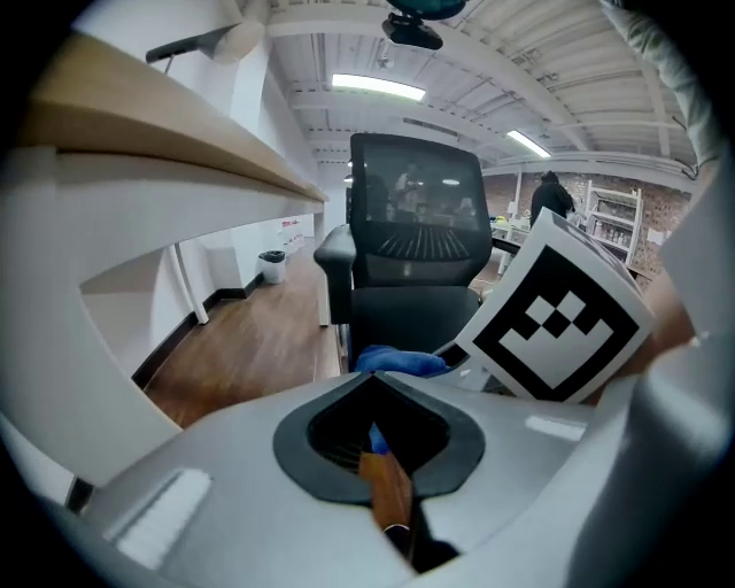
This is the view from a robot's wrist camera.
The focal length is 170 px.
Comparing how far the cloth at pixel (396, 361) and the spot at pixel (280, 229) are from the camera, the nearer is the cloth at pixel (396, 361).
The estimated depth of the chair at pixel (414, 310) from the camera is 0.482 meters.
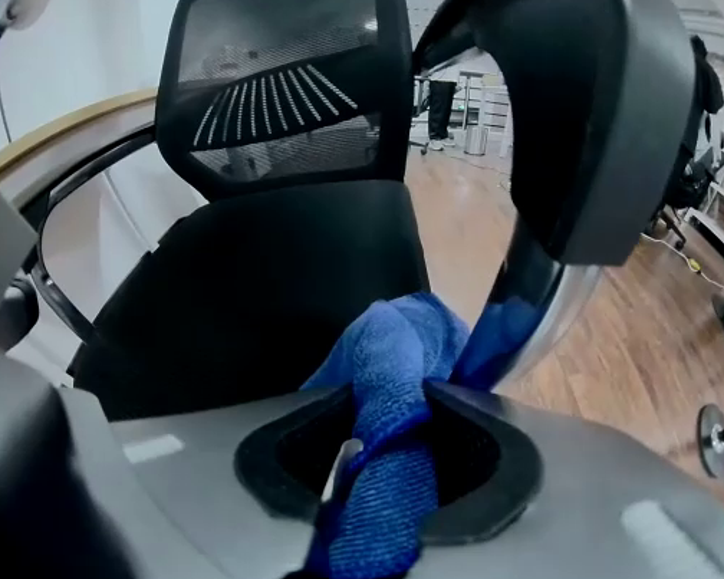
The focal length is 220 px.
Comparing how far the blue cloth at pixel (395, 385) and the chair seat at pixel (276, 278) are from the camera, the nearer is the blue cloth.
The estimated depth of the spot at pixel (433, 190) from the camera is 1.402 meters.
